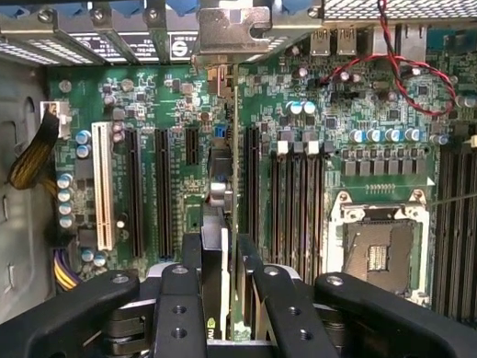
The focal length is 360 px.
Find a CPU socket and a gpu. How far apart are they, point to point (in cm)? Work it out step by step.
CPU socket: at (378, 249), depth ≈ 26.3 cm
Gpu: at (215, 232), depth ≈ 14.4 cm
Difference across the image ≈ 13.5 cm
Depth difference = 26.3 − 14.4 = 11.9 cm
Distance = √(difference across the image² + depth difference²) = √(13.5² + 11.9²) = 18.0 cm
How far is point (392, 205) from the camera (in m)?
0.26
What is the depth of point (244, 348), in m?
0.08
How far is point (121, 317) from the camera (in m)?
0.10
